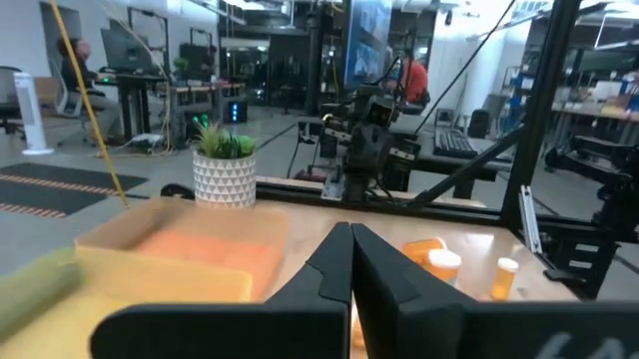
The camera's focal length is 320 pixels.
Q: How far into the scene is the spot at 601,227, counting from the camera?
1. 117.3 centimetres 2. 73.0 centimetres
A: 2.
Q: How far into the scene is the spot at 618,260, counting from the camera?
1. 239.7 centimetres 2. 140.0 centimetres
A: 1.
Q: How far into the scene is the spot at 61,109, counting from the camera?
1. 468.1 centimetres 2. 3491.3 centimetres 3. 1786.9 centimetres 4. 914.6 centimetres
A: 1.
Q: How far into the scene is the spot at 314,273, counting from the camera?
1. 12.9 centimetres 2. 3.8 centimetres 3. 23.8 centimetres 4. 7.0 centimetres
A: 4.
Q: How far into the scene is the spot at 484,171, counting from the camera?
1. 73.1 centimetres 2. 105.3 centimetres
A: 2.
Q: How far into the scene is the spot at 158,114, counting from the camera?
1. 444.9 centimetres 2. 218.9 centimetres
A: 1.
